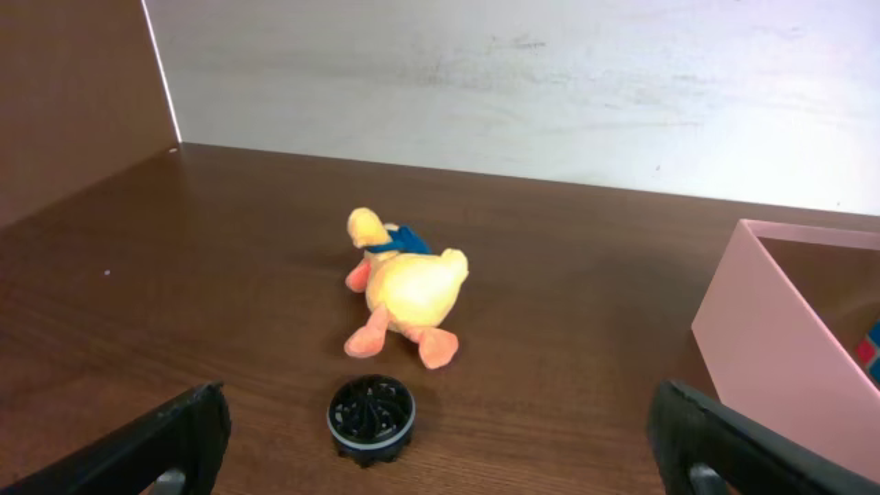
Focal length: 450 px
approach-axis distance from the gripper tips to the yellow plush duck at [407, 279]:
0.209 m
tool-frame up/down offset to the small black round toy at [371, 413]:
0.128 m down
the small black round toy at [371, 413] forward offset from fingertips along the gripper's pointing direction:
0.120 m
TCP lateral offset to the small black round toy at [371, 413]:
0.040 m to the left
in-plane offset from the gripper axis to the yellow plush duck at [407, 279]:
0.024 m to the left; 0.090 m down
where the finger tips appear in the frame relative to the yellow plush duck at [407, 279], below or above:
below
